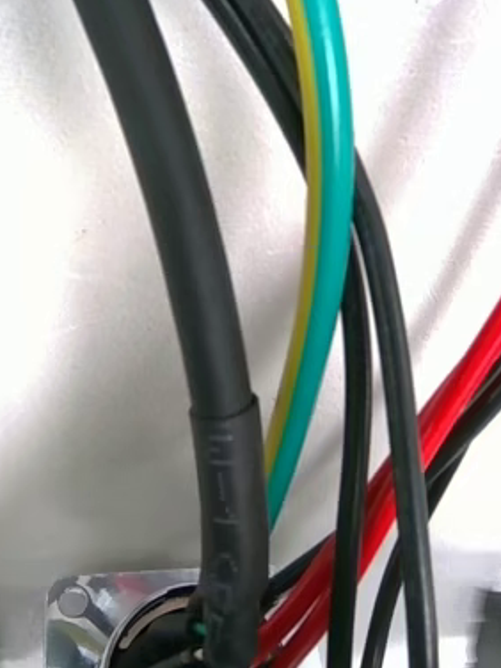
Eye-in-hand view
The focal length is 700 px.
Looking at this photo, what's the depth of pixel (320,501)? 9.3 cm from the camera.
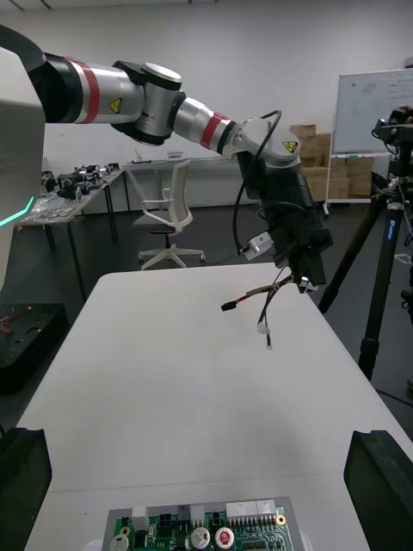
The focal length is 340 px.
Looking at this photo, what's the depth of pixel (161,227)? 293.4 cm from the camera.
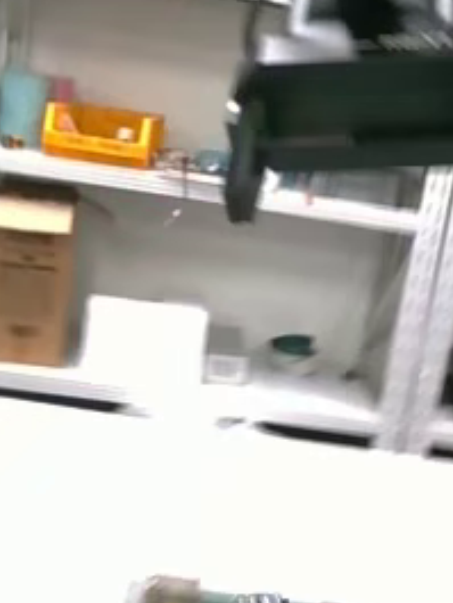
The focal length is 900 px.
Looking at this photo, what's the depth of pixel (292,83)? 40.6 cm from the camera.
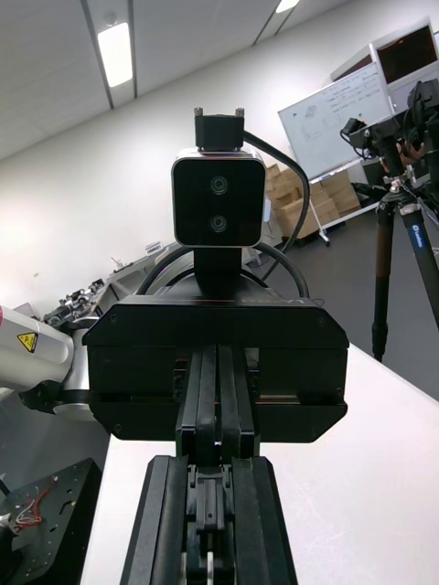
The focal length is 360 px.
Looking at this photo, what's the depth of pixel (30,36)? 291.2 cm from the camera.
